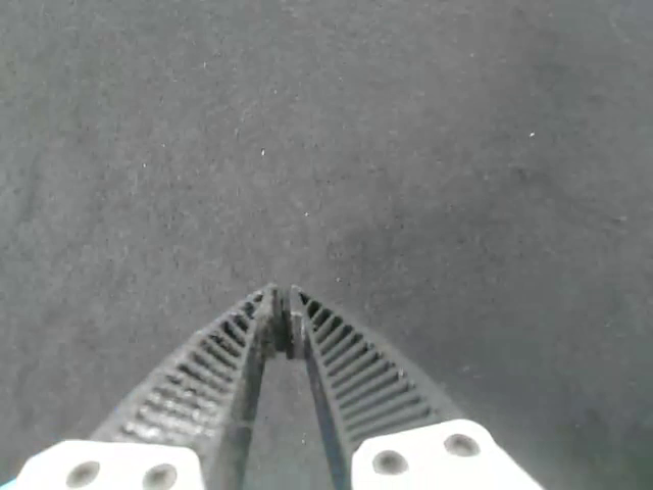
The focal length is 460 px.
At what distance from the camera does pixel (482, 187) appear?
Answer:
17.9 cm.
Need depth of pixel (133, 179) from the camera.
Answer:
18.6 cm.
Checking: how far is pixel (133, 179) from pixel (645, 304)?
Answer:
19.9 cm.
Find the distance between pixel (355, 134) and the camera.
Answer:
18.6 cm.
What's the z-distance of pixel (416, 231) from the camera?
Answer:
17.6 cm.
